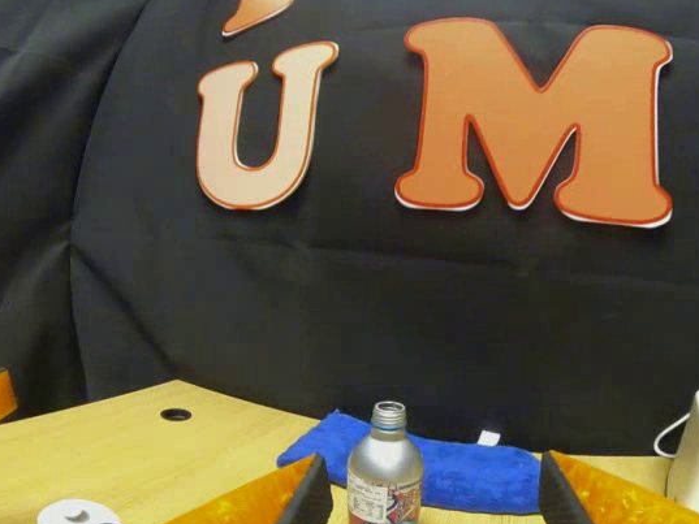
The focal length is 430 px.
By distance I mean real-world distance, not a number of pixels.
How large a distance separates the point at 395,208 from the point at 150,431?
1.734 ft

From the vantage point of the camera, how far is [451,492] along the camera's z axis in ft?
1.29

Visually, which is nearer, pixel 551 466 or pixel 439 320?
pixel 551 466

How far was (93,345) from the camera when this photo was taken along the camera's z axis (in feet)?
2.82

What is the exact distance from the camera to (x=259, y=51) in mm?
678

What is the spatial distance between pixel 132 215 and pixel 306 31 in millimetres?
537

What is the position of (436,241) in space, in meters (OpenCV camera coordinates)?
(0.110, -0.030, 0.522)

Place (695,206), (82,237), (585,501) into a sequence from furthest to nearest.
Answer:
(82,237), (695,206), (585,501)

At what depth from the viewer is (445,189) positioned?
0.51 meters

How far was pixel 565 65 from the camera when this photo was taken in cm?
42.5

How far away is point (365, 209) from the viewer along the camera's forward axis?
566mm

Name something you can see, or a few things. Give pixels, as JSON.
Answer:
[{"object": "water bottle", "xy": [384, 502]}]

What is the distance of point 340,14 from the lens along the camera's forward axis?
1.985 feet

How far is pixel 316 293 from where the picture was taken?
615 millimetres

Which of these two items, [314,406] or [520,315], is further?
[314,406]

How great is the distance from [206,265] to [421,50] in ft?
1.73

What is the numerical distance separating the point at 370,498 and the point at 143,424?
0.47 m

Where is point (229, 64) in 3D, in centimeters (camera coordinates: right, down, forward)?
(-25.3, -43.5, 71.3)
